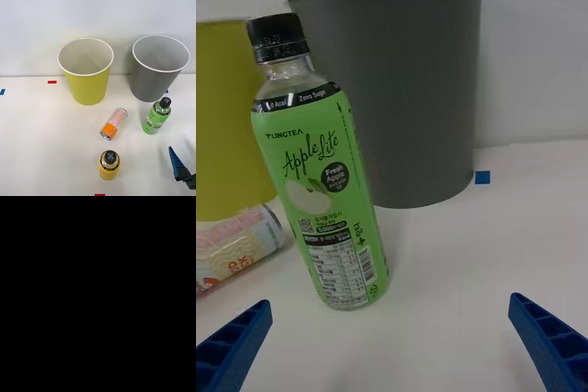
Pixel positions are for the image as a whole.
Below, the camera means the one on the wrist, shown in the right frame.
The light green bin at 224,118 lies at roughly 39.4 centimeters from the camera.
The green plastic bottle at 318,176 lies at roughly 19.6 centimeters from the camera.
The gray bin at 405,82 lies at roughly 30.0 centimeters from the camera.
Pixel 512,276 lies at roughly 25.7 centimeters from the camera.
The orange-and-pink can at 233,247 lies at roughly 30.2 centimeters from the camera.
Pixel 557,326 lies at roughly 12.0 centimeters from the camera.
